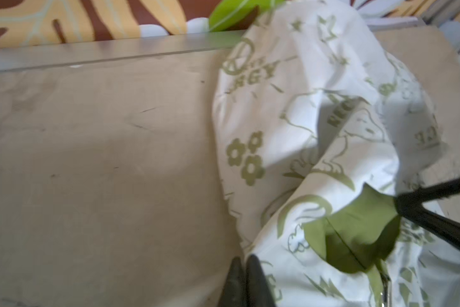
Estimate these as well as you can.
How far do I need to slide sideways to line up with the cloth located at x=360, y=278?

2.9 inches to the right

Should the arm shift up or down, in the image from its camera, to be aimed at the cloth?

down

Ignoring left-right and up-down, how far ahead of the fingers along the gripper's axis is the cloth?

0.9 inches

